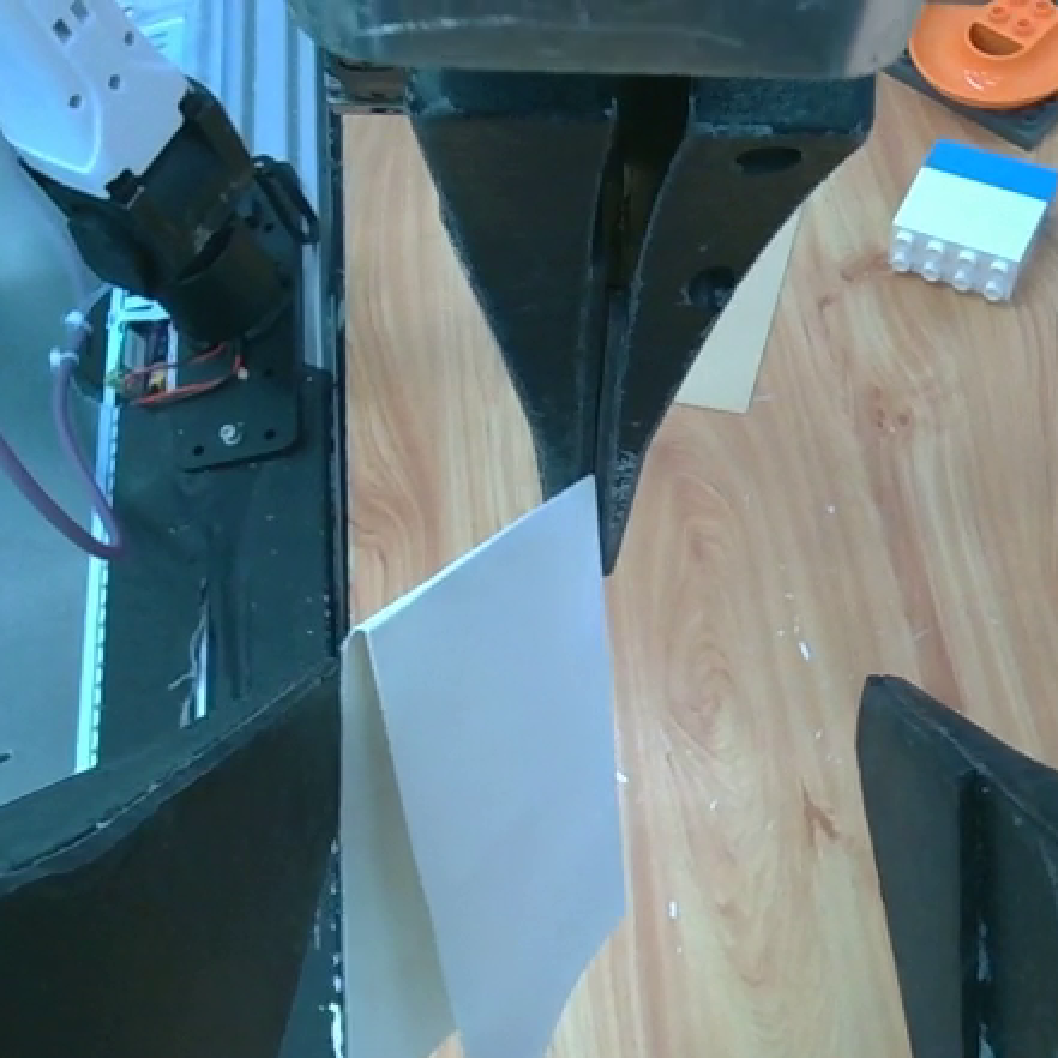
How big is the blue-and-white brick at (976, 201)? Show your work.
Physical size ~ 6.6 cm
Opposite edges: (951, 285), (991, 154)
Size in pixels = sqrt((991 - 951)**2 + (285 - 154)**2) = 137 px
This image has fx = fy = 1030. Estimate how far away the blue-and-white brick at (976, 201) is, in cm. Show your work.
Depth = focal length * physical size / size in pixels = 1030 * 6.6 / 137 = 49.6 cm
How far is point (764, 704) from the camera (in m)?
0.453
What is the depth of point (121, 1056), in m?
0.082
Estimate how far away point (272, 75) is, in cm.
65.3
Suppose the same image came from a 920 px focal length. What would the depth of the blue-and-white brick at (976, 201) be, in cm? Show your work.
Depth = focal length * physical size / size in pixels = 920 * 6.6 / 137 = 44.3 cm
